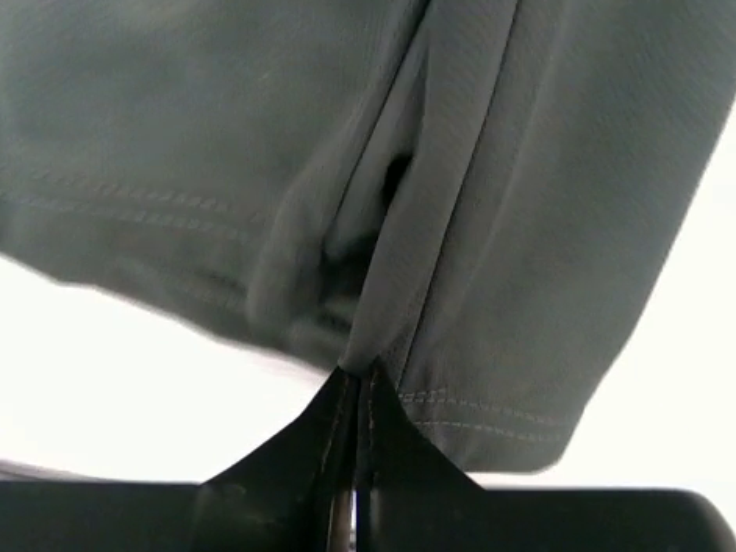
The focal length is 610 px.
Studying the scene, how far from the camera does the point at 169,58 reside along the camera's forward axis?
0.420 ft

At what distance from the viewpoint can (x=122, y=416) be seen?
0.208 metres

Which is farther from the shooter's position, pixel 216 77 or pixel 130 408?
pixel 130 408

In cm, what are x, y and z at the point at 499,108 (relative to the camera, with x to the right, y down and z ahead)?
(2.6, -3.3, 12.1)

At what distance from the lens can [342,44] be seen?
0.121 m

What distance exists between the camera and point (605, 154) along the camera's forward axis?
126mm

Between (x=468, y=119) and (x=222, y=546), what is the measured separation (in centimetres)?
10.0

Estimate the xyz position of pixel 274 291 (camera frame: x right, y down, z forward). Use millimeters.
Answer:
(-23, 4, 152)

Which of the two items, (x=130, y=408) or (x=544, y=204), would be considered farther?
(x=130, y=408)

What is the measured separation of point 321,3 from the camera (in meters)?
0.118

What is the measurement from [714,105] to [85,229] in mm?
143

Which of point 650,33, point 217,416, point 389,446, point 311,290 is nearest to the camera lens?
point 389,446

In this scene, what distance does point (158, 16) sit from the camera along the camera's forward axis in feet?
0.401

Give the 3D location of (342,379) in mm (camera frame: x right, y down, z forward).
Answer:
(-5, 23, 133)

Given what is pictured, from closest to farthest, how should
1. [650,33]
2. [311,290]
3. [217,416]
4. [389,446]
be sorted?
[389,446] → [650,33] → [311,290] → [217,416]

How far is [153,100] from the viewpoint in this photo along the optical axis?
5.28 inches

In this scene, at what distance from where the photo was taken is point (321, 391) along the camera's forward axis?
0.409 feet

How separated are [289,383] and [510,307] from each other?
79 mm

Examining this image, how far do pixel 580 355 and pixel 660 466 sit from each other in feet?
0.243

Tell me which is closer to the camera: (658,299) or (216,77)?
(216,77)

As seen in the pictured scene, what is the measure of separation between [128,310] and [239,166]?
0.065 meters

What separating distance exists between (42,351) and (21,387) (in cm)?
2.2

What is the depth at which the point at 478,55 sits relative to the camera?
114 millimetres
